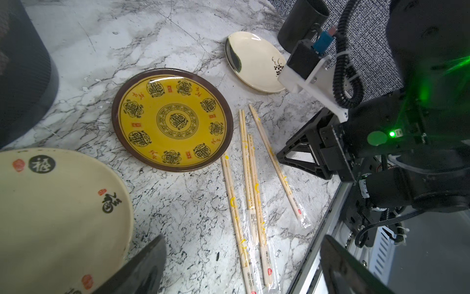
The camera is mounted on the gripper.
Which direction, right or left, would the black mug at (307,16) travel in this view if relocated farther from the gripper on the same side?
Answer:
right
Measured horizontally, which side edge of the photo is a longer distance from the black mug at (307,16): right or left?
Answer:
left
